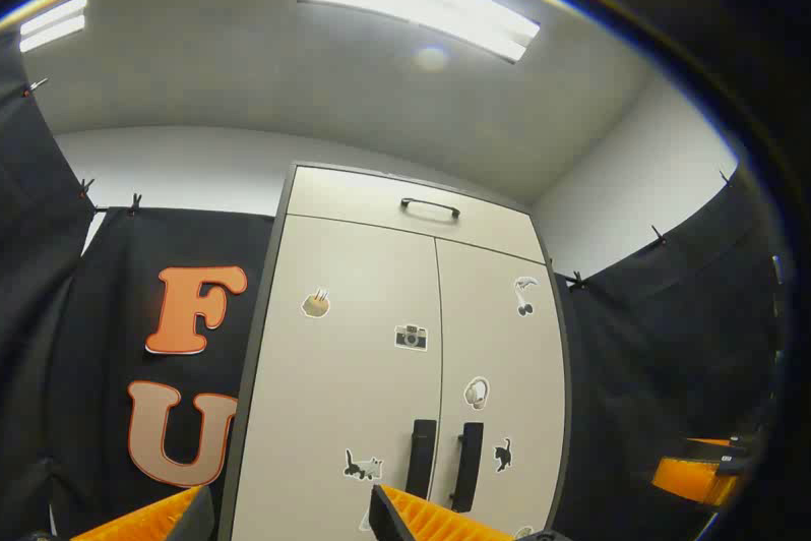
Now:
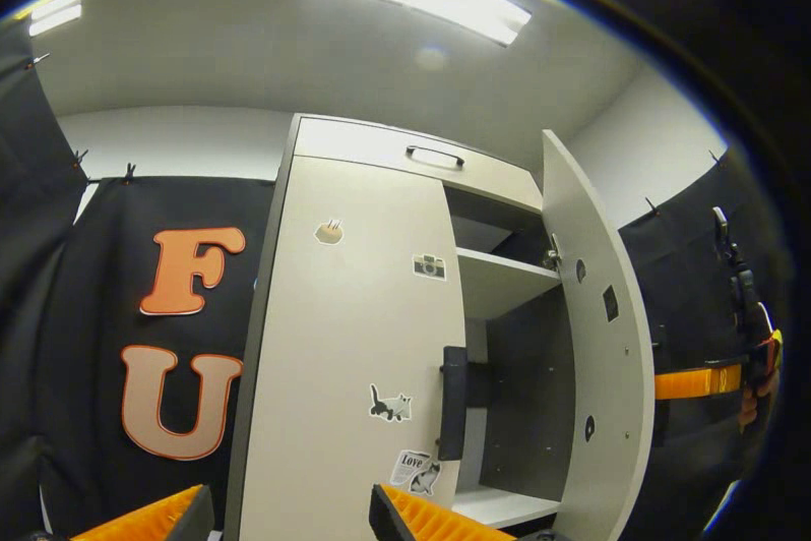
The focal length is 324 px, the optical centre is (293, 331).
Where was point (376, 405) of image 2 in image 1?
[350, 466]
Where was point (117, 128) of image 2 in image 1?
[122, 149]
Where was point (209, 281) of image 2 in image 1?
[212, 321]
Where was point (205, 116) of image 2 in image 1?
[213, 139]
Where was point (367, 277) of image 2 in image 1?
[350, 346]
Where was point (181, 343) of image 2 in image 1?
[184, 381]
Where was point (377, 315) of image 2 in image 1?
[357, 384]
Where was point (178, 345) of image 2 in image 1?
[181, 383]
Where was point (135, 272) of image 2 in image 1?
[141, 308]
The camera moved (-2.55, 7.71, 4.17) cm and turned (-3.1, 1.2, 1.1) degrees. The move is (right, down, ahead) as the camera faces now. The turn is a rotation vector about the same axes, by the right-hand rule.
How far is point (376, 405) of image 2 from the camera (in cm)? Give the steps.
Match in image 1: (350, 466)
Lens distortion: too large to triangulate
Estimated depth ≈ 35.4 cm
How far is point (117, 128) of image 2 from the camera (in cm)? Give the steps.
Match in image 1: (122, 149)
Lens distortion: too large to triangulate
Estimated depth ≈ 185.1 cm
